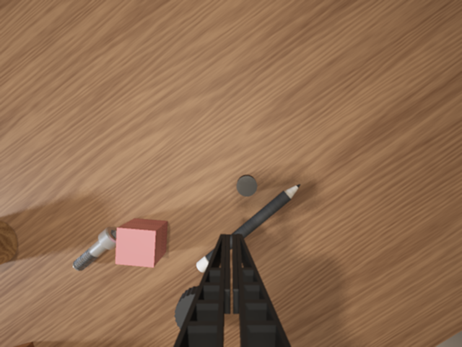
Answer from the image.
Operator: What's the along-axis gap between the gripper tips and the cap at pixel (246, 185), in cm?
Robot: 8.3 cm
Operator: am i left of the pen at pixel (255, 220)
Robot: yes
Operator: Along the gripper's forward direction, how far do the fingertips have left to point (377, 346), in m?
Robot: 0.061 m
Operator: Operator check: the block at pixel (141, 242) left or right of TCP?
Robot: left
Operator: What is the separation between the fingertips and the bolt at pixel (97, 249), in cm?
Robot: 15.3 cm
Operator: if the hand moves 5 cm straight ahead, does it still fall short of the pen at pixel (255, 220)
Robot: yes
